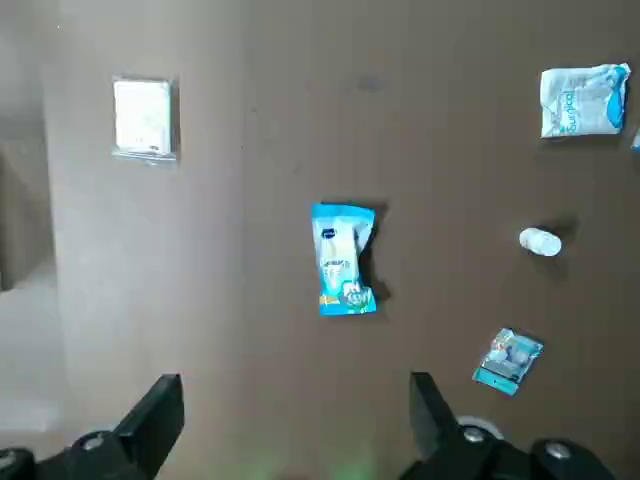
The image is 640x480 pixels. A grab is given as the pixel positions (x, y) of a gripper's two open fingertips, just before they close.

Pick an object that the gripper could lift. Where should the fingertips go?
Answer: [[531, 258], [547, 224]]

